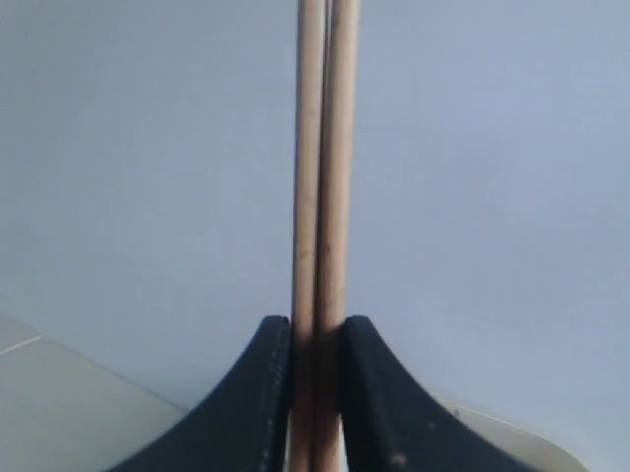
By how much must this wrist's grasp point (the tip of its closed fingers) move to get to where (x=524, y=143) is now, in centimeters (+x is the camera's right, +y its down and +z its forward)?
(14.4, -8.4, 21.6)

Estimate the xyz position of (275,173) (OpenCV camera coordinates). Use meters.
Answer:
(-0.035, -0.040, 0.447)

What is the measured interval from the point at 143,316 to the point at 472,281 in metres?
0.40

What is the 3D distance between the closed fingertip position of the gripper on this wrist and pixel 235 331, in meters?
0.41

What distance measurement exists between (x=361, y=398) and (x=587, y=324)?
320 mm

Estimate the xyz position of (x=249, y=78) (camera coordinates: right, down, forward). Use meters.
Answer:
(-0.056, -0.123, 0.432)

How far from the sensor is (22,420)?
0.57 meters

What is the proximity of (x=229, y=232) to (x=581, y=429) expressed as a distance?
0.34 meters

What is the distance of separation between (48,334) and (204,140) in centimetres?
43.1

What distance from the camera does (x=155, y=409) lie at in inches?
23.41

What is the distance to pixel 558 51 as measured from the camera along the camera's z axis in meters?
0.31

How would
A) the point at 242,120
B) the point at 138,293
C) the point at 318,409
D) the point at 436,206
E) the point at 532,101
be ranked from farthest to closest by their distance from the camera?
the point at 138,293
the point at 242,120
the point at 436,206
the point at 532,101
the point at 318,409

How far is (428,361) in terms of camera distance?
0.41 metres

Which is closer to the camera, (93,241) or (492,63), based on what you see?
(492,63)

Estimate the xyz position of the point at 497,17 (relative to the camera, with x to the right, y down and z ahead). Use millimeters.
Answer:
(123, -133, 326)

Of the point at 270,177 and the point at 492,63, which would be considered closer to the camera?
the point at 492,63

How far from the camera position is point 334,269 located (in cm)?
10.3

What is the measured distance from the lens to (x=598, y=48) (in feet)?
0.99

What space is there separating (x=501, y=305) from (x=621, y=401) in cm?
10.0

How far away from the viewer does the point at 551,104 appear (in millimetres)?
323

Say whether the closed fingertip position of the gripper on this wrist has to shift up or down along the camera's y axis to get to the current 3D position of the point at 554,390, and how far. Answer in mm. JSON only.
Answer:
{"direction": "down", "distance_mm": 96}

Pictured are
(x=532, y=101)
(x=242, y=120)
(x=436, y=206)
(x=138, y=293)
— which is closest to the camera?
(x=532, y=101)

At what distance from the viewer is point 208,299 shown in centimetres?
52.6

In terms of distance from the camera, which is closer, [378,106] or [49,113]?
[378,106]

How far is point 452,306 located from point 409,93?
0.558 ft

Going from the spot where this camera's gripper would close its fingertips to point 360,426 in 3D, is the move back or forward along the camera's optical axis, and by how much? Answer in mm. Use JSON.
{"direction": "back", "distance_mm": 35}

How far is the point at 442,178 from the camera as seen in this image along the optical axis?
370 mm
